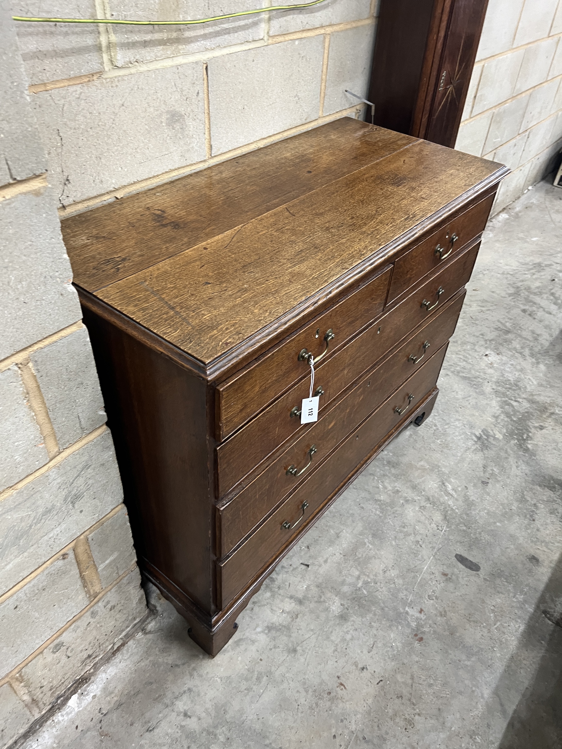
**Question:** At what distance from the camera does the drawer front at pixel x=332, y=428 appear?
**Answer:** The camera depth at the drawer front at pixel x=332, y=428 is 1.88 metres.

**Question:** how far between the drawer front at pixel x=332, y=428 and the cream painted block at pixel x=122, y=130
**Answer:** The real-world distance between the drawer front at pixel x=332, y=428 and the cream painted block at pixel x=122, y=130 is approximately 0.83 metres.

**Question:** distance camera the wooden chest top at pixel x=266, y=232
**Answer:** By my estimate, the wooden chest top at pixel x=266, y=232 is 1.66 metres from the camera.

